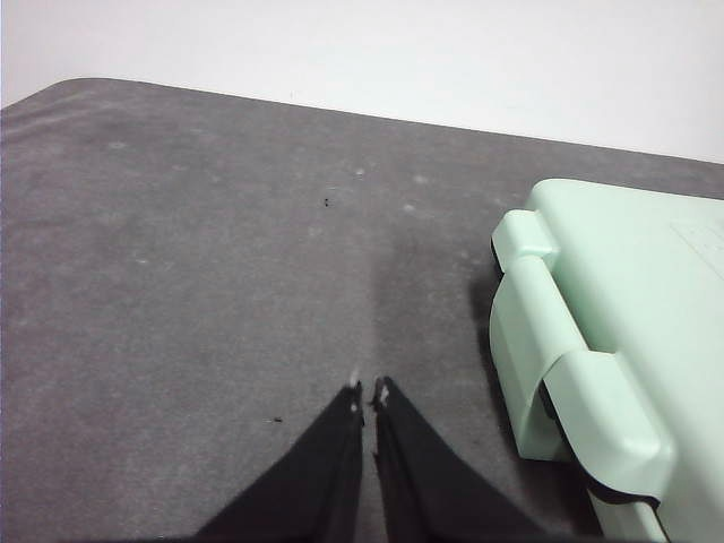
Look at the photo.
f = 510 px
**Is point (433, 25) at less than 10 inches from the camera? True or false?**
false

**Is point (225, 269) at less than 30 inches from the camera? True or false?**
true

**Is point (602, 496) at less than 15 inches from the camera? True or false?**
true

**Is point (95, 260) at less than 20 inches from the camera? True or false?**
true

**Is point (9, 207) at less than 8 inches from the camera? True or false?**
false

